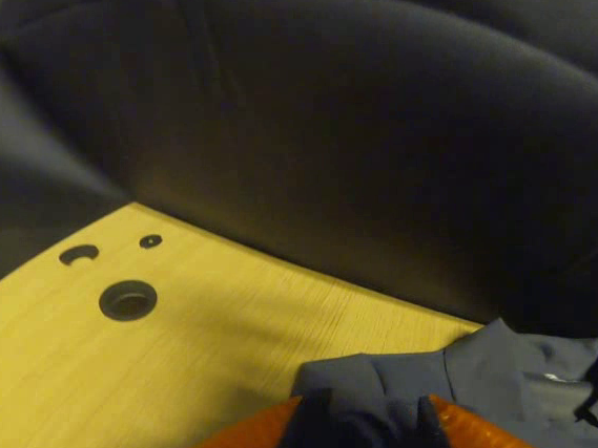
What's the z-distance of the dark grey collared shirt seen at (x=540, y=382) from the camera? I need it in cm. Answer in a sentence.
The camera's distance to the dark grey collared shirt seen at (x=540, y=382) comes out to 18.7 cm.
Is the spot at (x=522, y=103) nearer the camera than the spot at (x=277, y=64), or is it the reverse? Answer in a sentence.
Comparing how far the spot at (x=522, y=103) and the spot at (x=277, y=64) are from the camera, the nearer is the spot at (x=522, y=103).
How far back from the lens is the spot at (x=343, y=121)? I need it in cm. Answer in a sentence.
Along the camera's viewing axis, the spot at (x=343, y=121) is 18.2 cm out.
Give an estimate of the distance between the dark grey collared shirt seen at (x=540, y=382) and the spot at (x=176, y=64). I need it in cm. Answer in a sentence.
The distance from the dark grey collared shirt seen at (x=540, y=382) to the spot at (x=176, y=64) is 38.7 cm.
Tell me: the spot at (x=176, y=64) or the spot at (x=249, y=304), which is nearer the camera? Answer in a sentence.
The spot at (x=176, y=64) and the spot at (x=249, y=304) differ in depth, and the closer of them is the spot at (x=176, y=64).
Is the gap between the camera and the spot at (x=465, y=113) smaller than 7.1 cm?
no
Find the distance between the spot at (x=426, y=66) and the camera. I need it in cm. Answer in a sentence.
The camera sees the spot at (x=426, y=66) at a depth of 13.8 cm.
